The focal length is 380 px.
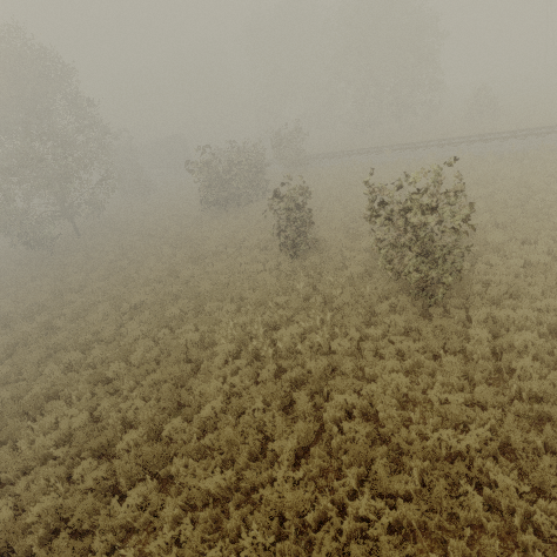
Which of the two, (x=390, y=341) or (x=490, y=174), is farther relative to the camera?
(x=490, y=174)

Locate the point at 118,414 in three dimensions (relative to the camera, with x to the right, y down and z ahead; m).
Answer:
(-4.29, 3.68, 10.41)

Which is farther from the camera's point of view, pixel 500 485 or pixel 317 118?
pixel 317 118

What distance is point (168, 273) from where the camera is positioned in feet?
60.3

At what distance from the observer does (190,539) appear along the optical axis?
21.1 feet

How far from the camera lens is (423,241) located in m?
9.49

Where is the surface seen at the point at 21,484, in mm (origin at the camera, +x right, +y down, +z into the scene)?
(-5872, 4766, 9003)

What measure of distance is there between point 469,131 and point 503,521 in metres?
31.0

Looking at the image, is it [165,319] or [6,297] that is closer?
[165,319]

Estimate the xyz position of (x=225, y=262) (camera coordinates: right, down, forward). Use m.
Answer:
(-2.51, -0.74, 18.50)

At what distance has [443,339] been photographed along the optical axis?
30.5ft

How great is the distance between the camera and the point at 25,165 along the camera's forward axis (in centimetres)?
2605

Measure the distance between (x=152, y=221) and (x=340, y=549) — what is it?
29402 mm

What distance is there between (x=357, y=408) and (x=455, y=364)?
242cm

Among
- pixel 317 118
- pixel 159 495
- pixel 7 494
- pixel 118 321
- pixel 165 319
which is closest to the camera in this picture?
pixel 159 495

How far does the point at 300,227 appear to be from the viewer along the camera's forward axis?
625 inches

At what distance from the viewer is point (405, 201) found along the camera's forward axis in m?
9.80

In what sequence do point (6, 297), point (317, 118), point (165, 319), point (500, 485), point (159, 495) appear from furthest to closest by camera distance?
point (317, 118) > point (6, 297) > point (165, 319) > point (159, 495) > point (500, 485)

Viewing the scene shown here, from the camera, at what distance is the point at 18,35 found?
82.5ft

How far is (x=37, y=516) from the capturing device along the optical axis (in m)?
7.95

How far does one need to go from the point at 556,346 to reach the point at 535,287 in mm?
2081
